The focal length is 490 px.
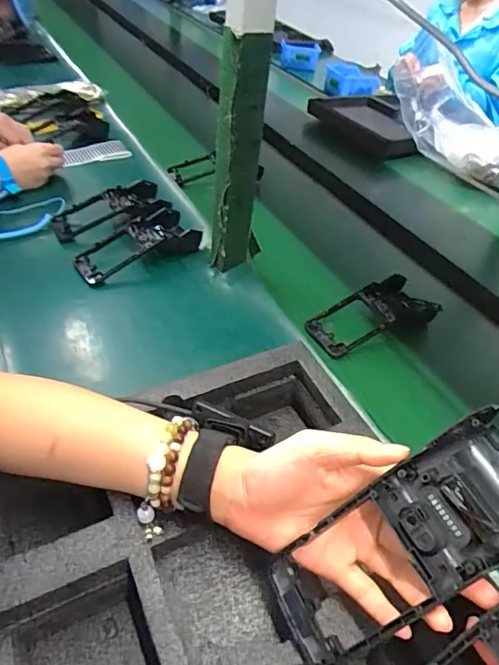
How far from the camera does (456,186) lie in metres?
1.096

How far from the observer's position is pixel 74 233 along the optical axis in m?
0.777

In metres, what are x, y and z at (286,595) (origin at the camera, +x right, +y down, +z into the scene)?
(0.024, 0.171, 0.318)

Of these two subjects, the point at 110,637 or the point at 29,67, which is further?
the point at 29,67

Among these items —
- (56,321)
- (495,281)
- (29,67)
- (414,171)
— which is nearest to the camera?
(56,321)

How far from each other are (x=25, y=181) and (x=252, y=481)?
2.578 feet

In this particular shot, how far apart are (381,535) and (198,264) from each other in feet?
1.669

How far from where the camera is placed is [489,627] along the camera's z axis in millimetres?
257

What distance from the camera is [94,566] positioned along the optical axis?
0.339m

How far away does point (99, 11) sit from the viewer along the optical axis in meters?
2.329

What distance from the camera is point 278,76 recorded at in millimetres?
1641

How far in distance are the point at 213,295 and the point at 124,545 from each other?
0.393 metres

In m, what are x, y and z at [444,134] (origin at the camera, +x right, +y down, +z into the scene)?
(0.449, -0.455, 1.129)

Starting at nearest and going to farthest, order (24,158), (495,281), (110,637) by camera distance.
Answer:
(110,637) → (24,158) → (495,281)

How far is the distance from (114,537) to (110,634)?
0.080m

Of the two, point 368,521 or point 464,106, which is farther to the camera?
point 464,106

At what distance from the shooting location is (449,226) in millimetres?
1084

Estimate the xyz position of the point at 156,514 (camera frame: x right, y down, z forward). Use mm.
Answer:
(-69, 136, 365)

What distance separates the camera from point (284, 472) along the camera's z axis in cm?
31.1

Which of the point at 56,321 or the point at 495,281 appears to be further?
the point at 495,281

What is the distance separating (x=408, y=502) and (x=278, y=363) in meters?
0.210

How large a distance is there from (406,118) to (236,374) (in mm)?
925

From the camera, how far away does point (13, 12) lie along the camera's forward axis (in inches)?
30.68
